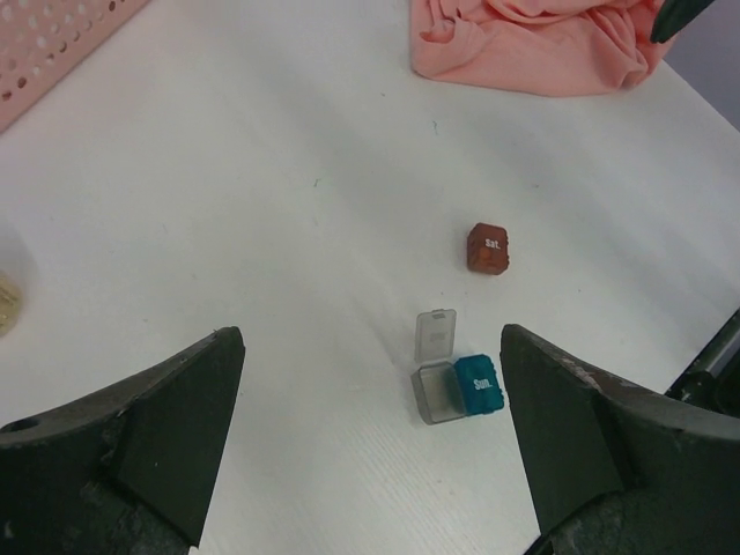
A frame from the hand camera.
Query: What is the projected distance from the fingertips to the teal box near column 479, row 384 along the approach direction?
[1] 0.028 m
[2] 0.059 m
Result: [2]
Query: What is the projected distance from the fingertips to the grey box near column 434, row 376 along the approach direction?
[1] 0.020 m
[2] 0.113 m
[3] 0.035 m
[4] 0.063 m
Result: [4]
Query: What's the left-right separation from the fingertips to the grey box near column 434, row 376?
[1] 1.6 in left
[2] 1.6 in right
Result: [2]
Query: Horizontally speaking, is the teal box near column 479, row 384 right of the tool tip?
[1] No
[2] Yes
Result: [2]
